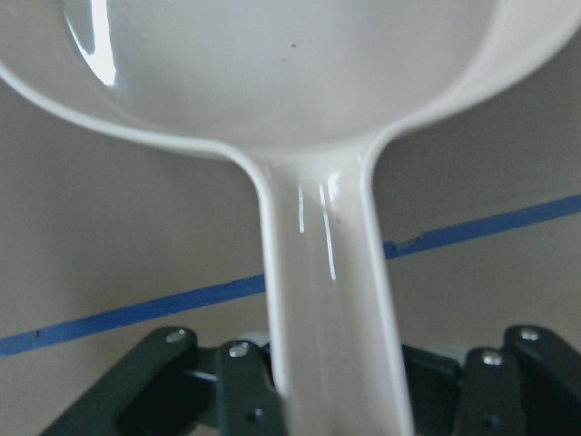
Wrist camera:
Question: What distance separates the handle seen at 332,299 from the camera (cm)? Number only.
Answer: 12.4

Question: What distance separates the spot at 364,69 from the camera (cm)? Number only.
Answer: 20.6

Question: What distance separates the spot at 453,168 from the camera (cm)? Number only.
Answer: 22.6

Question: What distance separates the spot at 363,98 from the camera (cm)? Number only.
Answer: 20.7

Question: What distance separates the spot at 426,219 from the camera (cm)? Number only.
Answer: 22.8

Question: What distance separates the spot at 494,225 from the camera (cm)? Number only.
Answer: 23.2

